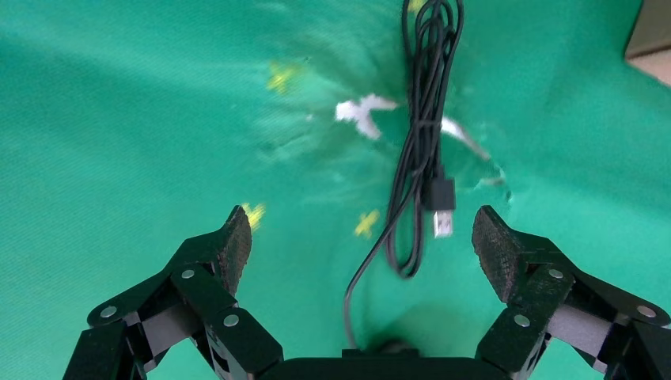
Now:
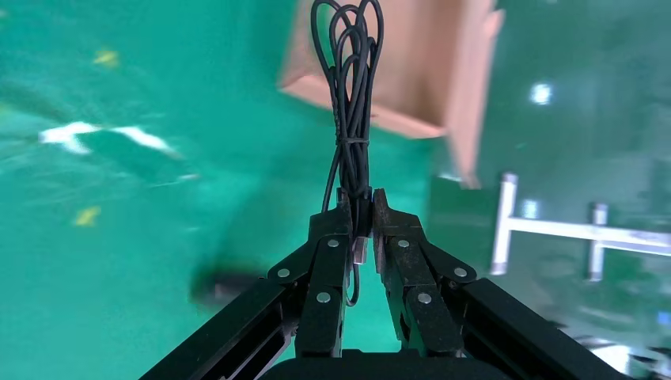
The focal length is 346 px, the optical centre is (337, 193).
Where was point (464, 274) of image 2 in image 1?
on the gripper
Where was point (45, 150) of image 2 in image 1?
[336, 130]
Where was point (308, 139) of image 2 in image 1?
[653, 141]
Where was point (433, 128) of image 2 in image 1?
out of view
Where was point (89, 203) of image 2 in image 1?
[372, 206]
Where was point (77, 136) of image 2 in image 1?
[371, 113]
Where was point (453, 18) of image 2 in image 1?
out of view
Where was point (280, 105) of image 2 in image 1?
[623, 86]
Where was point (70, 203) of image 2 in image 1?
[352, 205]
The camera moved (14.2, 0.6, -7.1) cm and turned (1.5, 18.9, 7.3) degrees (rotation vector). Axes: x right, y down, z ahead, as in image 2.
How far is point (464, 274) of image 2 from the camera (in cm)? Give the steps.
Same point in image 1: it moves with the camera, so can't triangulate
Depth: about 10.0 cm
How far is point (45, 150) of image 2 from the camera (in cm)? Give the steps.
Same point in image 1: (336, 130)
Lens distortion: small
Corrected for the turn = (336, 130) rotated by (-1.5, -18.9, -7.3) degrees = (210, 144)
Shift in x = 210 - 45 = 165 px
Pixels from centre = 210 - 337 = -127 px
Depth = (focal length * move right - pixels from centre * move ahead) / shift = (346 * 14.2 - (-127) * (-7.1)) / 165 = (4913.2 - 901.7) / 165 = 4011.5 / 165 = 24.3 cm
